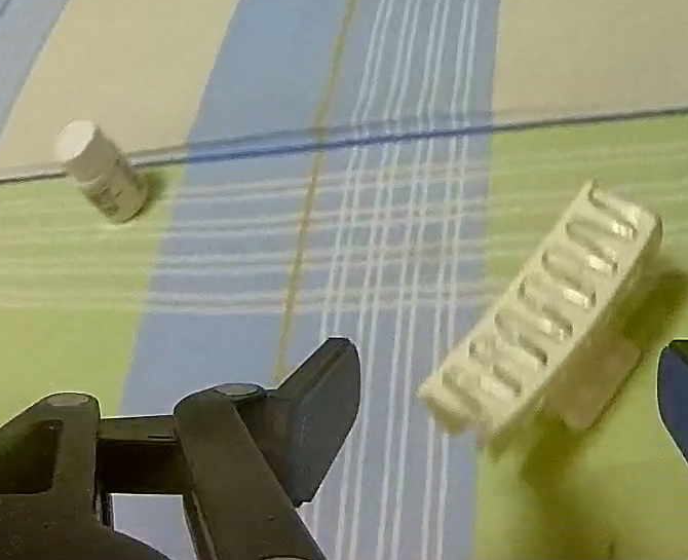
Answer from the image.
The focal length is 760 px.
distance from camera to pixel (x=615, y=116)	0.285m
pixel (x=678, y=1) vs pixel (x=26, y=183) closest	Pixel (x=678, y=1)
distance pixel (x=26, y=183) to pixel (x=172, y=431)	0.347m
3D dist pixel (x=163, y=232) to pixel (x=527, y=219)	0.163m
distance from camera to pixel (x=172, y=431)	0.094m
